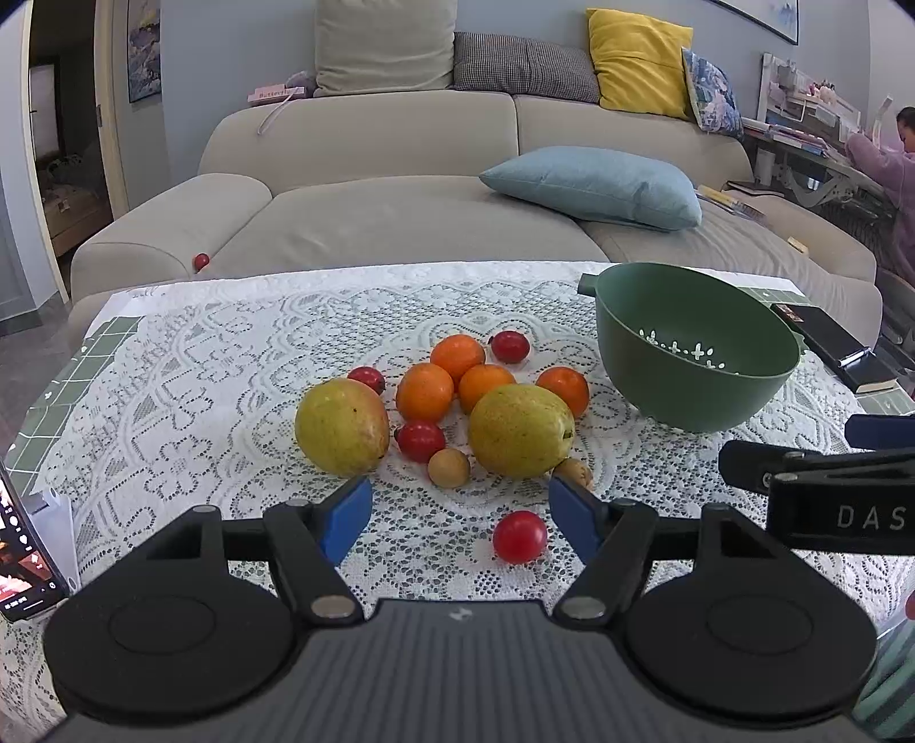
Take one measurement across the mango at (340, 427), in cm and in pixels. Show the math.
Actual size ≈ 6.2 cm
Opposite edges: (295, 439), (388, 416)
Size in the image = √((388 − 295)² + (439 − 416)²) = 96 px
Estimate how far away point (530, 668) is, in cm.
4.7
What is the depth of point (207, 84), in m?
1.02
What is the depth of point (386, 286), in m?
0.52
